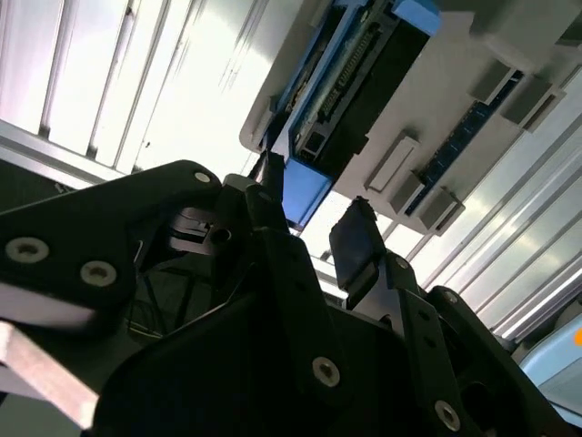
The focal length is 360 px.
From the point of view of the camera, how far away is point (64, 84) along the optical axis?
28.6 centimetres

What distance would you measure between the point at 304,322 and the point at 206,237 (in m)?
0.046

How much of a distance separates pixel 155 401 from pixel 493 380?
83 mm

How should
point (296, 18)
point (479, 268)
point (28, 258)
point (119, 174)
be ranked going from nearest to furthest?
point (28, 258), point (296, 18), point (119, 174), point (479, 268)

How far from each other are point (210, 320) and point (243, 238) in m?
0.032

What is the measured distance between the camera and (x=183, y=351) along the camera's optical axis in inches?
2.52

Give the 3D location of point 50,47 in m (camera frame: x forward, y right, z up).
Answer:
(0.272, -0.182, 0.129)

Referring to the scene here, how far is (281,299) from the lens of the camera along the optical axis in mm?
74

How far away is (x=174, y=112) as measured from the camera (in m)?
0.299

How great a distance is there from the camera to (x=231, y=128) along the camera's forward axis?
1.006 ft

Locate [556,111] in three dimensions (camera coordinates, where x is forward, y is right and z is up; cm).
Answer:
(30.4, 22.8, 9.0)

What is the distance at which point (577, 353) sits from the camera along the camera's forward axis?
399 millimetres

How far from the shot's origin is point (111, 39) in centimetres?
27.0

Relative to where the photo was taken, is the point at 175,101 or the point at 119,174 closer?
the point at 175,101

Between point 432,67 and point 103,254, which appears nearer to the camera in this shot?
point 103,254

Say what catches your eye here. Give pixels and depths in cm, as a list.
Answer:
- disk (306,191): 15.8 cm

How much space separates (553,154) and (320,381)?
36.2 cm

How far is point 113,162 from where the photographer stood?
0.320m
